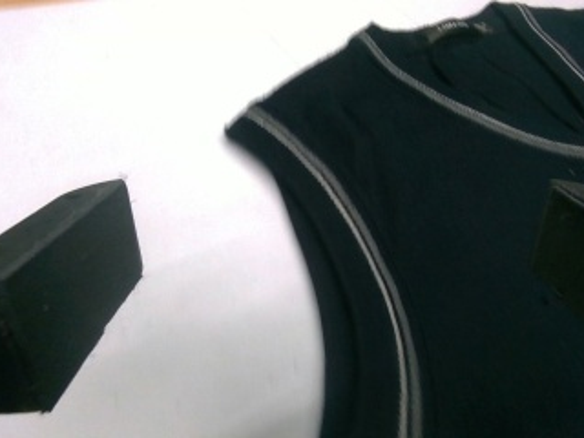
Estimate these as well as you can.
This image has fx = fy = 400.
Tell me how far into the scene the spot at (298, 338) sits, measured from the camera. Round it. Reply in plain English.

The spot at (298, 338) sits about 15 cm away.

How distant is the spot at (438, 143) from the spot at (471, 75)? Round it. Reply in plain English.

8 cm

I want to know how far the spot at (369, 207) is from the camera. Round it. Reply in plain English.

Around 19 cm.

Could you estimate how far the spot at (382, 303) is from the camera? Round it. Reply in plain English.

It's roughly 16 cm from the lens.

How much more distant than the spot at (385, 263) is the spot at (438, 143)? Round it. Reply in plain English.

5 cm farther.

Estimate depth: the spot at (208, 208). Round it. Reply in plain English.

Around 19 cm.

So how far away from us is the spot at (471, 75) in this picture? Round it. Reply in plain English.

About 27 cm.

